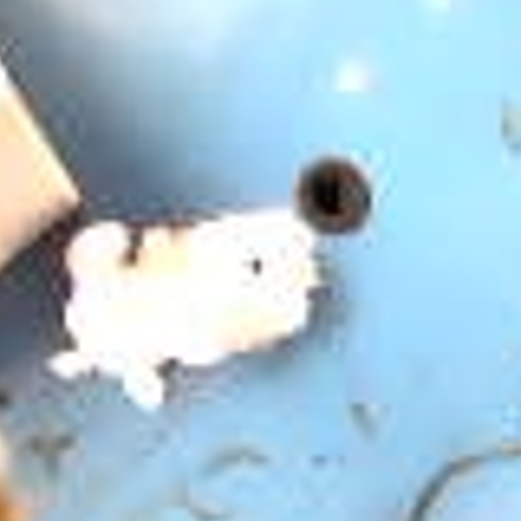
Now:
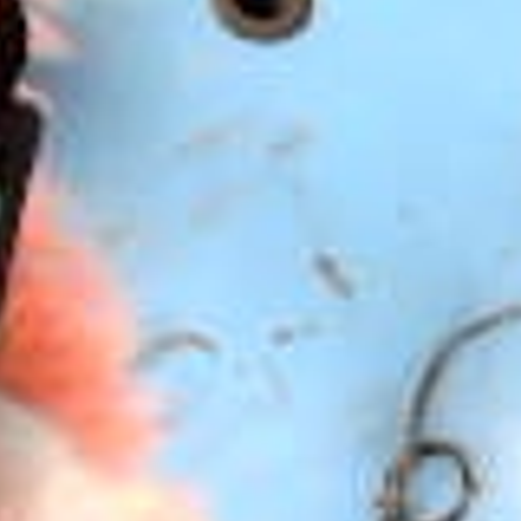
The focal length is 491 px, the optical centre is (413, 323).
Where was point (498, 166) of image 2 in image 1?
[494, 338]
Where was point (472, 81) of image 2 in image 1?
[481, 270]
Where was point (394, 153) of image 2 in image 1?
[417, 326]
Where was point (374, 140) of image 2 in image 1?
[403, 315]
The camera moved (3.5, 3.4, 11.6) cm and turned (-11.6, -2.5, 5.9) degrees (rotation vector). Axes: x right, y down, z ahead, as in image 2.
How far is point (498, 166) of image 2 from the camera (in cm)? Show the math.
Same point in image 1: (494, 338)
Lens distortion: too large to triangulate
Depth by eye ~ 40.6 cm
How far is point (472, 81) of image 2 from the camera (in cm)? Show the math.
Same point in image 1: (481, 270)
Lens distortion: too large to triangulate
Depth by eye ~ 38.7 cm
